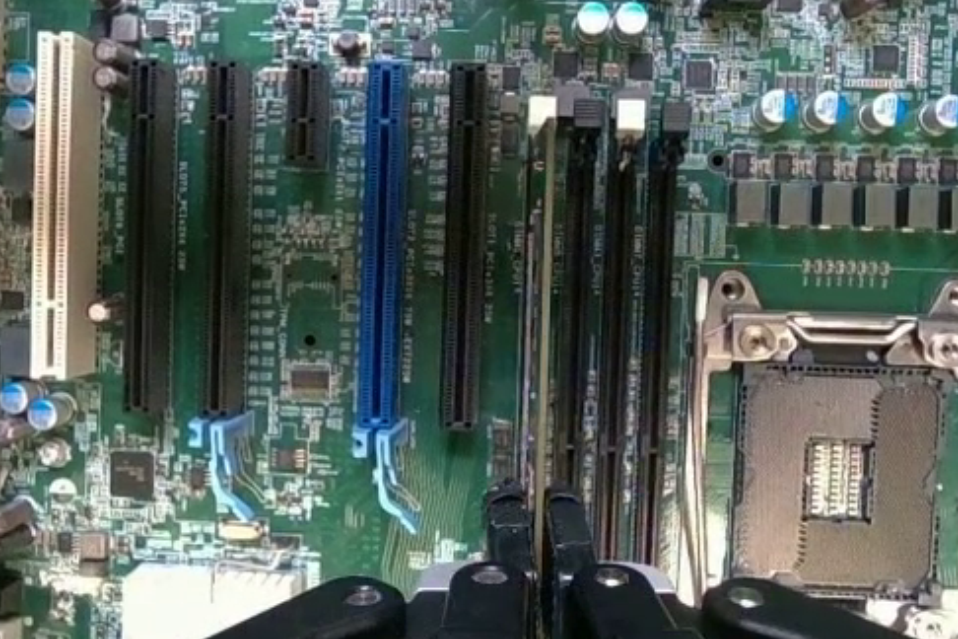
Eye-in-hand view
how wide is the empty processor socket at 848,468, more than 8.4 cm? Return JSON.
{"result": false}
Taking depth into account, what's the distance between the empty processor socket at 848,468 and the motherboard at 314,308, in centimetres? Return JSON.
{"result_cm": 14.2}
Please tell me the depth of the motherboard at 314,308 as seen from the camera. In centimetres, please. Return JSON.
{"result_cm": 20.2}
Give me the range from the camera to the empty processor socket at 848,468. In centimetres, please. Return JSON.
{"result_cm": 19.4}
